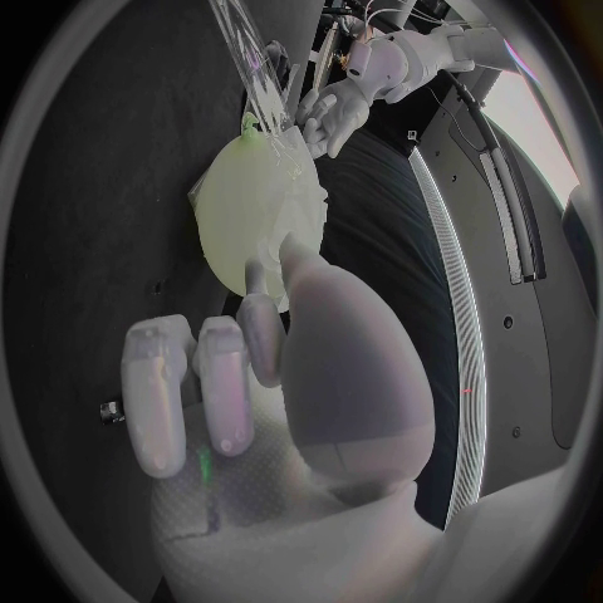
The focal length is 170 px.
Between the spot at (209, 273) and the spot at (412, 147), what's closest to the camera? The spot at (209, 273) is nearer.
Depth reading at the spot at (445, 322), in mm? Somewhere near 1028 mm.
From the spot at (413, 204), how far is the spot at (420, 137), in mm? Roughly 1217 mm.
What is the distance between the camera and the spot at (207, 141), in mm? It's about 148 mm away.
What's the distance from my viewpoint to the spot at (420, 137), in mm? Somewhere near 1579 mm.
Is it the spot at (416, 292) or the spot at (413, 204) that's farther from the camera? the spot at (413, 204)
Between the spot at (412, 147) and the spot at (209, 273), how far is it, in mm? Estimated: 2902 mm.
